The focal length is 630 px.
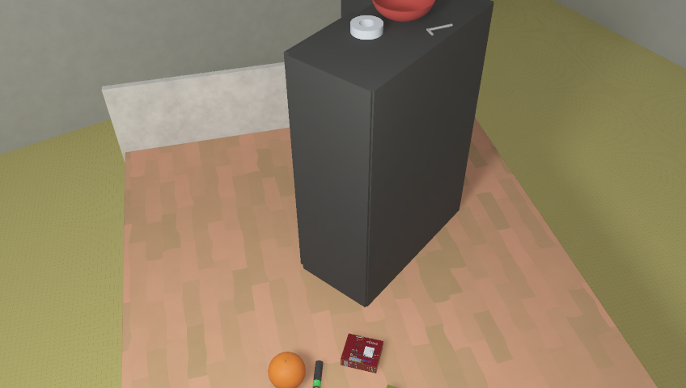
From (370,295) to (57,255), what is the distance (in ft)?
5.356

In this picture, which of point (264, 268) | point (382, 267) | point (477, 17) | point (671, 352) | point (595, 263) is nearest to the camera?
point (477, 17)

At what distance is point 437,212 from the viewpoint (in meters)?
1.681

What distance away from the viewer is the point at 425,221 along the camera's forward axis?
1639 millimetres

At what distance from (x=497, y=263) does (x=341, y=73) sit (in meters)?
0.767

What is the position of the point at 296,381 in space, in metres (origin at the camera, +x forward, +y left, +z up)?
(1.367, 0.102, -0.411)

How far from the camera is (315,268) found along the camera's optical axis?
162.4 centimetres

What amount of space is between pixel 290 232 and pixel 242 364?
1.413 ft

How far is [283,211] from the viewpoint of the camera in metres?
1.826

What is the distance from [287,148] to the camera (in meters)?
2.041

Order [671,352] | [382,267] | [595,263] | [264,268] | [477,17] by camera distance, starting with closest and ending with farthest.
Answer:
[477,17]
[382,267]
[264,268]
[671,352]
[595,263]

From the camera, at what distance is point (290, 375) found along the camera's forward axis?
135.9 centimetres

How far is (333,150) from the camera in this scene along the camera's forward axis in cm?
130.0

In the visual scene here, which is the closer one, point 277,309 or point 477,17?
point 477,17

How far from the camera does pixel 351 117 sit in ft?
3.958

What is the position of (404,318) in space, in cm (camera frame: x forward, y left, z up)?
(154.8, -15.3, -30.7)

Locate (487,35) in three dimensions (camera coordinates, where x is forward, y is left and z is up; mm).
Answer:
(1434, -331, 364)

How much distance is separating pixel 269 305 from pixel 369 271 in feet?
0.928

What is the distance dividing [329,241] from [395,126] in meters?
0.374

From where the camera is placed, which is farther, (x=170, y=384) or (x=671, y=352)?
(x=671, y=352)

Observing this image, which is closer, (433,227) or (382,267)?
(382,267)

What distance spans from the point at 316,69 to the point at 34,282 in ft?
6.091

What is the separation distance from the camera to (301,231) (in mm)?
1568
